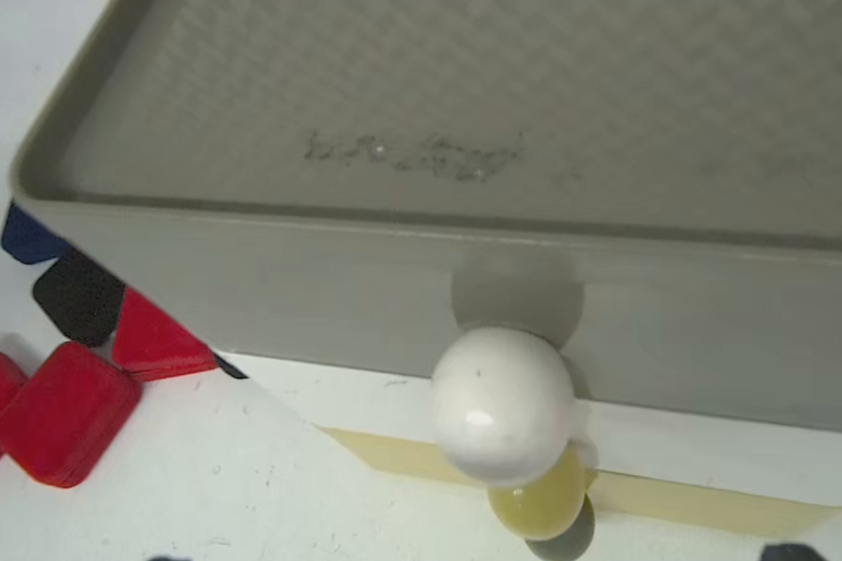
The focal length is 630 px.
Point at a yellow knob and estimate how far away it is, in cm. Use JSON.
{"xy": [538, 503], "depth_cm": 17.7}
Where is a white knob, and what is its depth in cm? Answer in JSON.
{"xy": [505, 404], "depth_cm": 11.5}
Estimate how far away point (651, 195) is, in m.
0.105
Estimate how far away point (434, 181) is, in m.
0.115
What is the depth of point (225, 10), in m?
0.149
